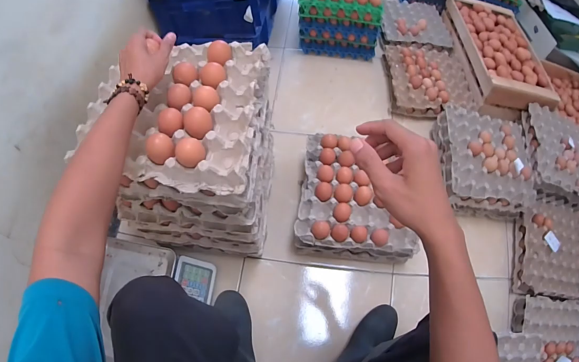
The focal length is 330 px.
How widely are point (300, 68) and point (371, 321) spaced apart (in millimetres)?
880

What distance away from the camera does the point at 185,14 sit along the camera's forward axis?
0.855m

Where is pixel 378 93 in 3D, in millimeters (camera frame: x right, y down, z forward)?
(320, -307, 1094)

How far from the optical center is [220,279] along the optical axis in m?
0.803

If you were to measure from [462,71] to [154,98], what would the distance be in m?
1.073

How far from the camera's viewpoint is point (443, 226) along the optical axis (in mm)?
286

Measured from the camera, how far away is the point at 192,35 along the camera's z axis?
3.022 ft

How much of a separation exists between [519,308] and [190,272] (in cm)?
94.7

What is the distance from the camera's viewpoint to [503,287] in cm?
78.2

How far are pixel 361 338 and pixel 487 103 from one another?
0.849 metres

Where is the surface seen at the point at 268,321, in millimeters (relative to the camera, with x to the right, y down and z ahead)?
(-47, 353, 764)

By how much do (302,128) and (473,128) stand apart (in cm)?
53.8

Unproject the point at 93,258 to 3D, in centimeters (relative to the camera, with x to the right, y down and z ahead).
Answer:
(-17.8, 7.1, 25.1)

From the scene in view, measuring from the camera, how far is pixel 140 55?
404mm

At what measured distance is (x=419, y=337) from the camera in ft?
1.159

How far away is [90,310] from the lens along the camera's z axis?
0.692ft

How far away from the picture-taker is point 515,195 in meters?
0.756
